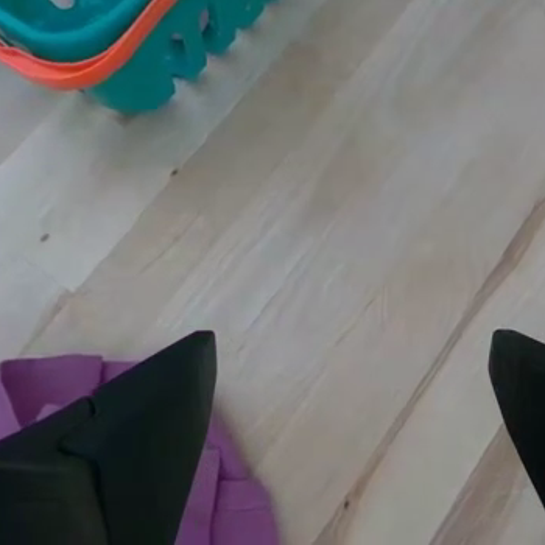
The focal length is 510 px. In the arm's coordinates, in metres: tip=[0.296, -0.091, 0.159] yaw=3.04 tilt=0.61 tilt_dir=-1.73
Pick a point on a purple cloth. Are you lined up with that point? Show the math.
Purple cloth: at (225, 495)
Where the gripper would land if lowered vertically: (319, 386)
Error right in the image: about -0.047 m
Error up in the image: about -0.053 m
Image right, in the arm's axes = (cos(yaw), sin(yaw)) = (cos(3.04), sin(3.04)) = (-0.995, 0.101)
Image up, in the arm's axes = (-sin(yaw), cos(yaw)) = (-0.101, -0.995)
Move = error right * image right + error up * image up = -0.047 * (-0.995, 0.101) + (-0.053) * (-0.101, -0.995) = (0.052, 0.048) m
Target = tip + move = (0.296, -0.091) + (0.052, 0.048) = (0.348, -0.043) m
Distance to move = sqrt(0.052^2 + 0.048^2) = 0.071 m
Lined up (within 0.02 m)? 0.071 >= 0.02, so no
